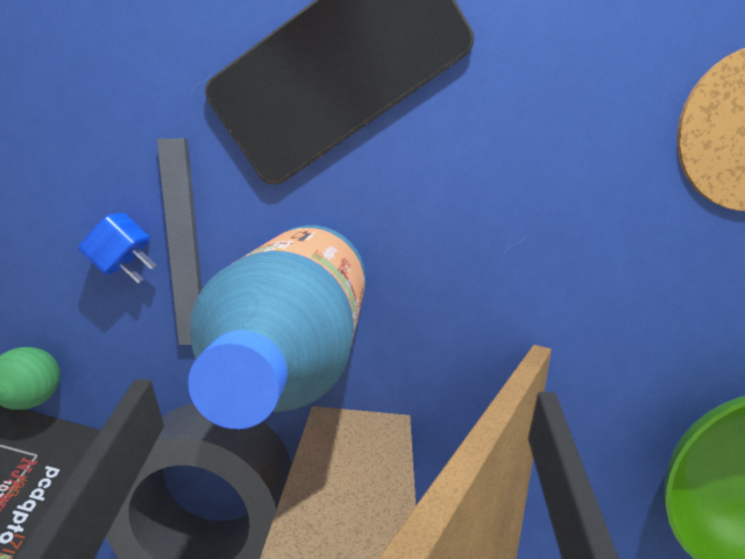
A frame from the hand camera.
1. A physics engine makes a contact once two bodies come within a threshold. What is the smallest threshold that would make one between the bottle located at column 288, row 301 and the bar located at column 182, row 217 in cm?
About 3.8 cm
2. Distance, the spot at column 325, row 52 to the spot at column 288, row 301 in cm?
About 16.7 cm
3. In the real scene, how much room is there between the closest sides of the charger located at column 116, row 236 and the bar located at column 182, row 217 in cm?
About 0.8 cm
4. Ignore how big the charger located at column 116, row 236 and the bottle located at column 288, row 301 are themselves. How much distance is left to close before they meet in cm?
About 6.3 cm
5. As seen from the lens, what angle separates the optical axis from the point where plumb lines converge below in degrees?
About 13 degrees
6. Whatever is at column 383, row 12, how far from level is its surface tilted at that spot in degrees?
About 0 degrees
